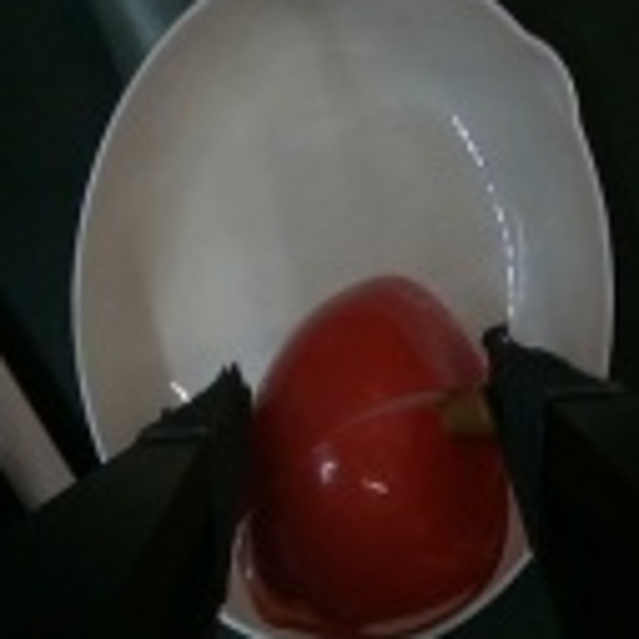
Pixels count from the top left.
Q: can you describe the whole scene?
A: two dark gripper fingers are closed around a glossy red object with a seam across it and a small brownish patch on its right side. beneath it is a shiny white oval dish on a dark surface. part of a pale, long thing shows at the left edge, and the photo is dim and a bit blurry.
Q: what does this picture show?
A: a dark gripper holding a shiny red rounded object over a white oval dish.
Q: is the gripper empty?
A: no, it's holding something
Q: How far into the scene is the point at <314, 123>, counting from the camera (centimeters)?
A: about 21.9 centimeters
